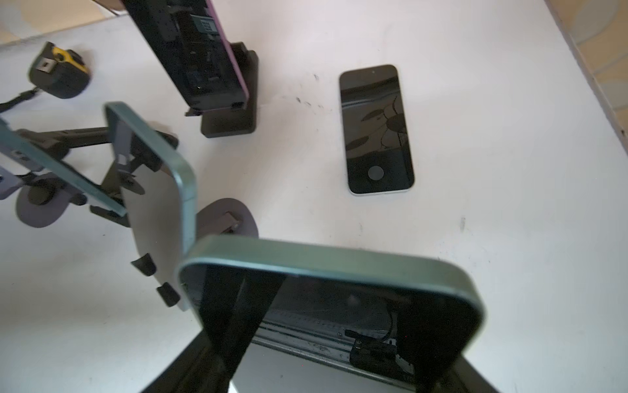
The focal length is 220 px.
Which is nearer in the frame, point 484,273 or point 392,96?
point 484,273

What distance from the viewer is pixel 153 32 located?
0.193m

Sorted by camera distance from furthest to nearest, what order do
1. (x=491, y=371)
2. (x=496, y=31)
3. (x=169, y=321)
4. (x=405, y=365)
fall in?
(x=496, y=31) → (x=169, y=321) → (x=491, y=371) → (x=405, y=365)

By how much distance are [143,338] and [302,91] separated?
313 mm

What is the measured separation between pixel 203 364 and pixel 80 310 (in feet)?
1.012

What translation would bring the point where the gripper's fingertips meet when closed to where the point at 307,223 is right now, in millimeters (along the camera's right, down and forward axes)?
(-15, -16, 144)

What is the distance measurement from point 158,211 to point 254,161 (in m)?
0.143

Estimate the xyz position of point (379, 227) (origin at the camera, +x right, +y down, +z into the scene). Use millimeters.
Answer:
(60, 36, 229)

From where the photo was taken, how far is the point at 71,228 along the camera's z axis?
0.272 meters

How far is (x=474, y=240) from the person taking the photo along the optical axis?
21.5 centimetres

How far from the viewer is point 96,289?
24.8 centimetres

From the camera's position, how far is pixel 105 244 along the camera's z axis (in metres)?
0.261

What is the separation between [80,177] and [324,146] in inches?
8.91

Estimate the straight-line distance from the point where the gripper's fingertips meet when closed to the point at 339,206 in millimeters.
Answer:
151

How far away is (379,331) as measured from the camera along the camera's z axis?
0.057 meters

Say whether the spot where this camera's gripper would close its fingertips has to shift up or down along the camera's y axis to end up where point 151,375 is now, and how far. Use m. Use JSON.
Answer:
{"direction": "down", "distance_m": 0.122}

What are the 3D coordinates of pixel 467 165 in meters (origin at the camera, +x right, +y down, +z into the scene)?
(0.155, -0.025, 0.234)

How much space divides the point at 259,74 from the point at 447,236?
0.294 m

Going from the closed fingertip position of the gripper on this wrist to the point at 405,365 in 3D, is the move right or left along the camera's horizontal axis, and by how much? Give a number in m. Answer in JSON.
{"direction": "right", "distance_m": 0.026}

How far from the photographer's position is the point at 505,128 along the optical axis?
239mm

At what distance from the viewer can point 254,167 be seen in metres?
0.263

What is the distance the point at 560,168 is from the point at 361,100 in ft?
0.700

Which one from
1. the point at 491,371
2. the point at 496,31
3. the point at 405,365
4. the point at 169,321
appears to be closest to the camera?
the point at 405,365

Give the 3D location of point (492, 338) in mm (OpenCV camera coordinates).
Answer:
(150, 122, 193)

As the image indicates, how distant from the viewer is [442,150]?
242mm

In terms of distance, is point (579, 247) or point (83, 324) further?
point (83, 324)
